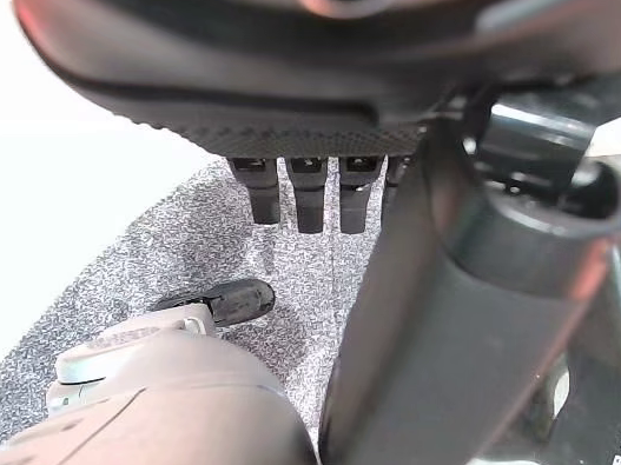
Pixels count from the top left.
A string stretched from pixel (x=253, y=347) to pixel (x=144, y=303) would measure 18.1 cm.
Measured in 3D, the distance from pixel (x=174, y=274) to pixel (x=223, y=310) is 10.3 cm.
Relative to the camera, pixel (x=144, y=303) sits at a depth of 54.9 cm.
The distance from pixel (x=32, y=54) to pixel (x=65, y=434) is 65.4 cm.
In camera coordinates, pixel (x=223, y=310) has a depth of 52.4 cm.
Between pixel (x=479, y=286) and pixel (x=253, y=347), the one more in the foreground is pixel (x=479, y=286).
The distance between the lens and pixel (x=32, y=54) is 55.5 cm.
